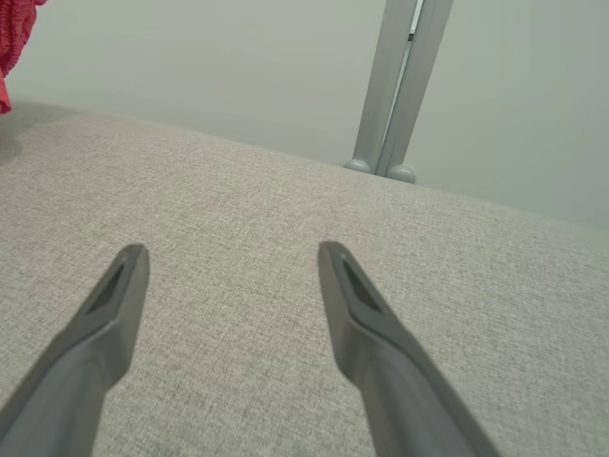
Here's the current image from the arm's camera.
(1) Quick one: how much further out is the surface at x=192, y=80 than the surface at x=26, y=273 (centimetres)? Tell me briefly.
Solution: Around 45.3 cm deeper.
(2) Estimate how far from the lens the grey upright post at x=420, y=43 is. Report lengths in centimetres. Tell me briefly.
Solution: Roughly 55.4 cm from the viewpoint.
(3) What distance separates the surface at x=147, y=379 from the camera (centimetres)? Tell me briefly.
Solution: Roughly 15.9 cm.
